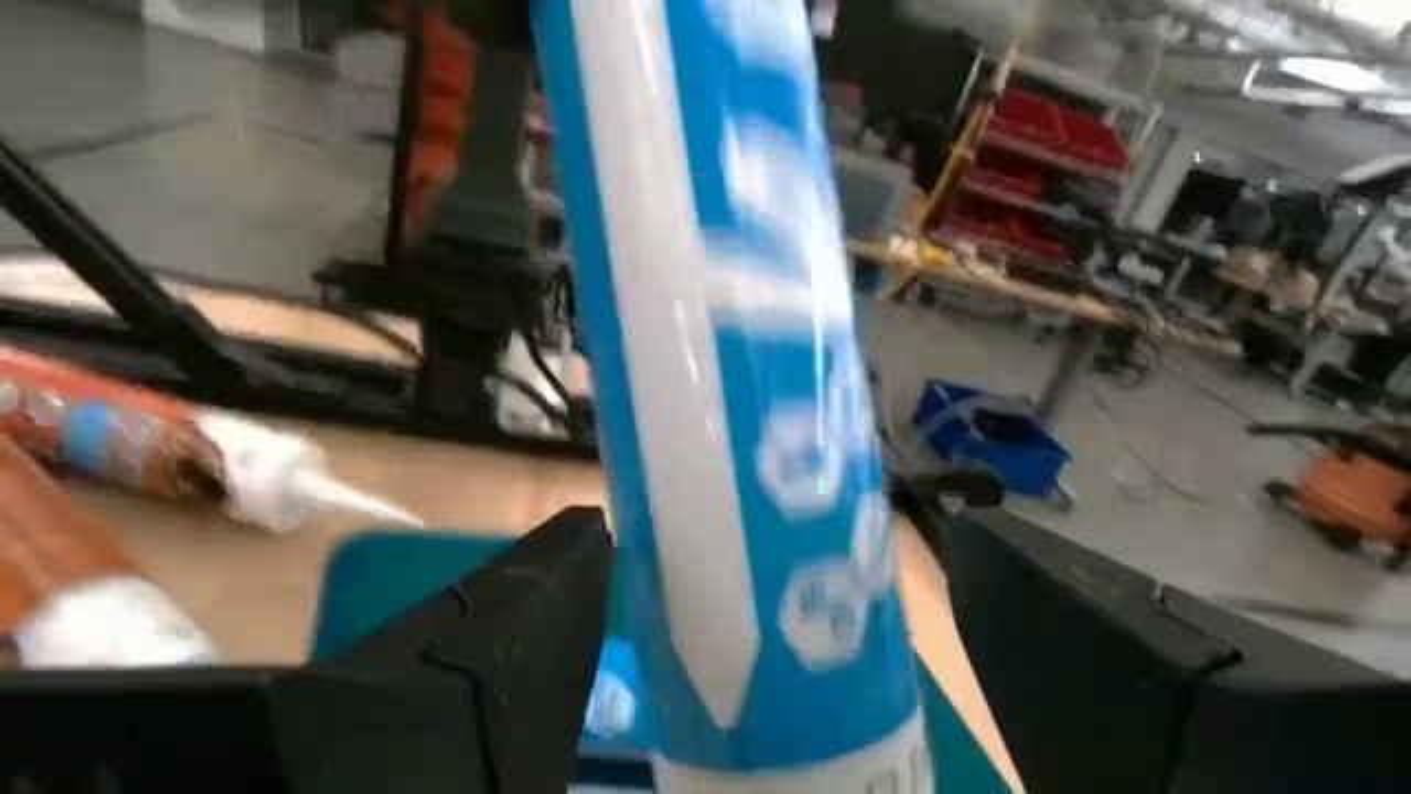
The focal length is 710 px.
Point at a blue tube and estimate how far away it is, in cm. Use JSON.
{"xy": [717, 376], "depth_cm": 9.5}
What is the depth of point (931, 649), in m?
0.43
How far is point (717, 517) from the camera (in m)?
0.10
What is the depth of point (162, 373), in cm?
42.8
